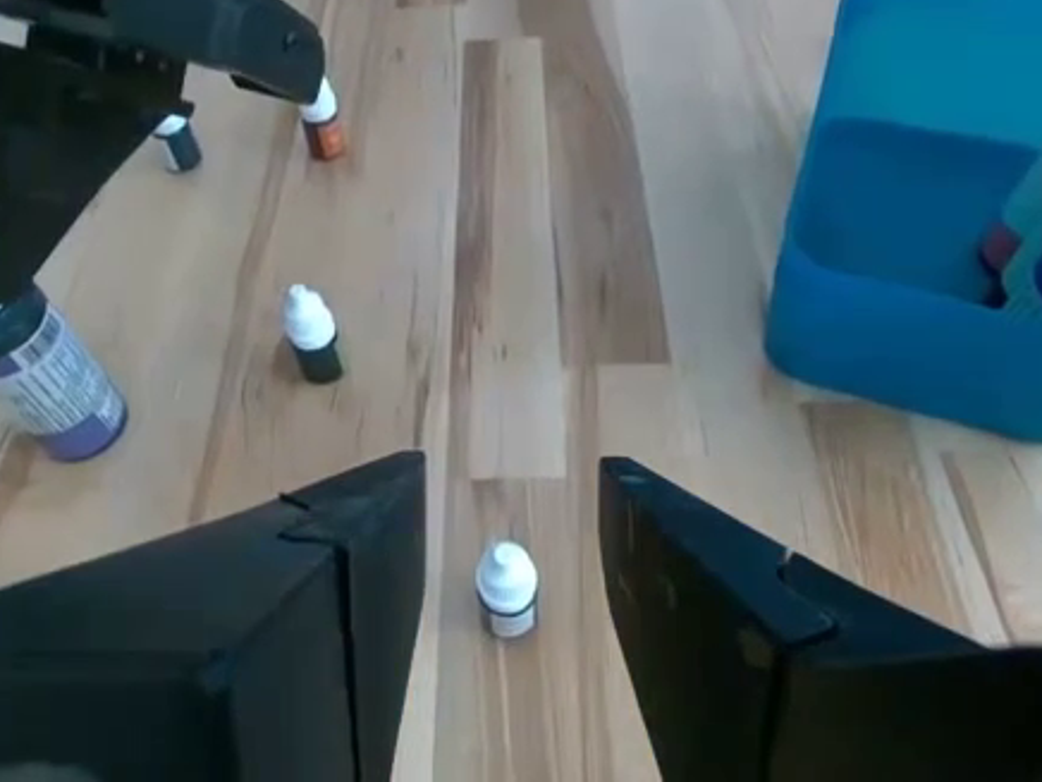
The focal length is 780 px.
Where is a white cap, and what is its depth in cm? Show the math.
Location: (307, 316)
Endpoints: (289, 287), (319, 347)
Span in pixels = sqrt((319 - 289)^2 + (347 - 287)^2) = 67 px
Actual span: about 2.5 cm
Distance from the camera = focal length * actual span / span in pixels = 780 * 2.5 / 67 = 29.1 cm
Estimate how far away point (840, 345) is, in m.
0.266
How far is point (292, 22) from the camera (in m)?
0.199
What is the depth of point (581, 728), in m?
0.228
